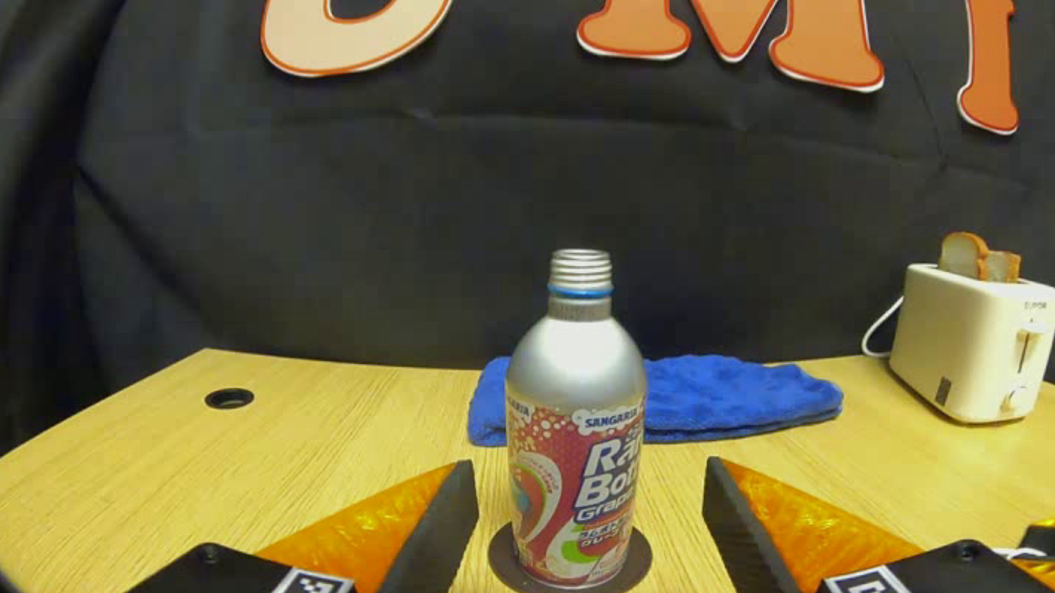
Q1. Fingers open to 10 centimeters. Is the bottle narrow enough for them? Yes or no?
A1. yes

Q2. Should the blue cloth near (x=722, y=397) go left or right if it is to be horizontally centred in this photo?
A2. left

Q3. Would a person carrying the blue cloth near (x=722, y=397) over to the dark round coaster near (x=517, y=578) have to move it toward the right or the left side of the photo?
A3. left

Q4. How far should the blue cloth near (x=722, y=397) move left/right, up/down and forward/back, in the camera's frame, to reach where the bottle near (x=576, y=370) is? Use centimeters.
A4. left 12.7 centimeters; up 8.7 centimeters; back 22.8 centimeters

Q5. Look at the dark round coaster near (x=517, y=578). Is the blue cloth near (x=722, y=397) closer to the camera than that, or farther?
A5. farther

